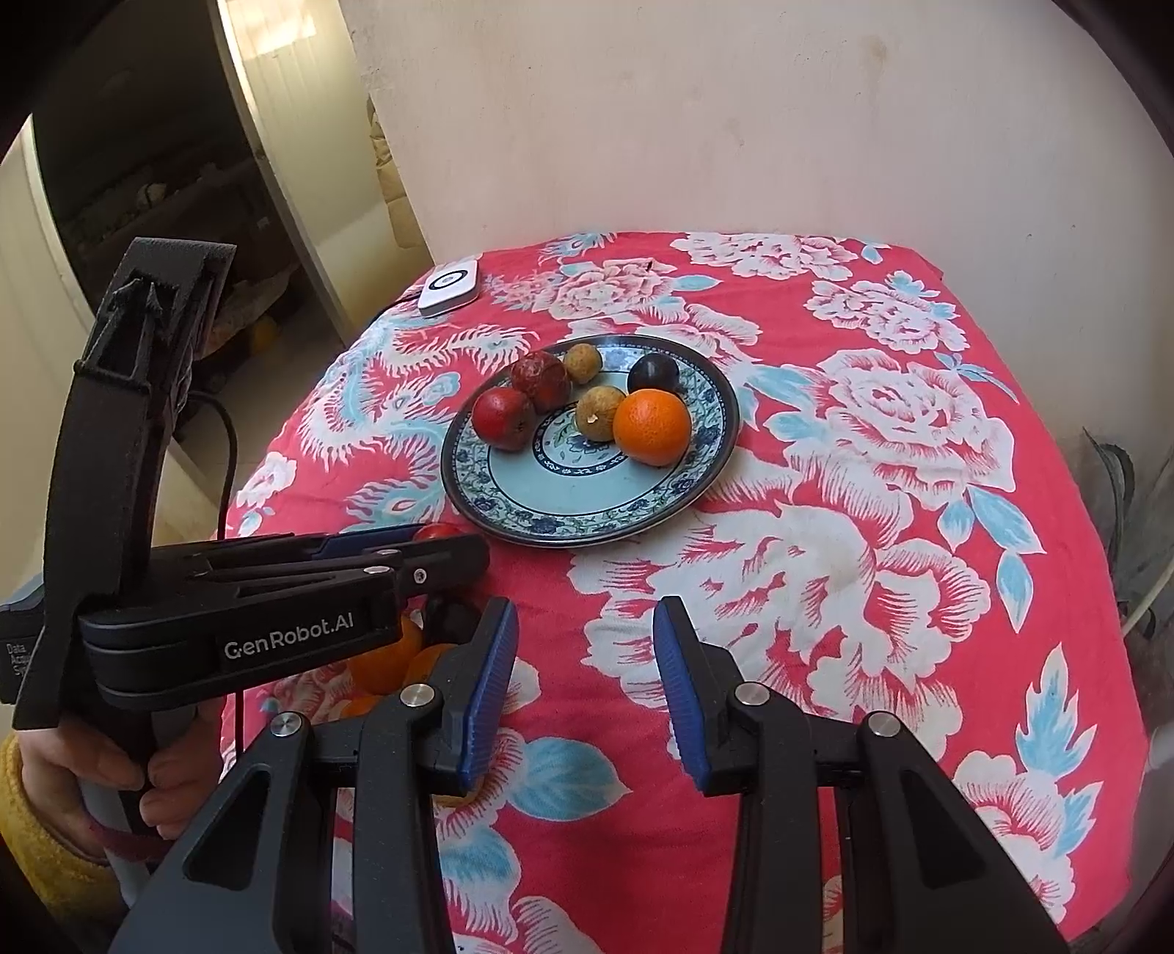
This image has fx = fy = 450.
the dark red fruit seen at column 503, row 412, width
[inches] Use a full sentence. Side to side, the width of the dark red fruit seen at column 503, row 412 is about 1.3in.
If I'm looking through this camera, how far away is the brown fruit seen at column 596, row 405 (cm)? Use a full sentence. Looking through the camera, the brown fruit seen at column 596, row 405 is about 20.4cm away.
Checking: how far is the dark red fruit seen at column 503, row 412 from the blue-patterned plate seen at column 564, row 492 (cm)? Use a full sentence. distance from the dark red fruit seen at column 503, row 412 to the blue-patterned plate seen at column 564, row 492 is roughly 4.9cm
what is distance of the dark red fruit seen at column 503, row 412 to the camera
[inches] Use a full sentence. The dark red fruit seen at column 503, row 412 sits 8.4in from the camera.
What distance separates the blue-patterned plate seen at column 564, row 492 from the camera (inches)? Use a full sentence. The blue-patterned plate seen at column 564, row 492 sits 8.1in from the camera.
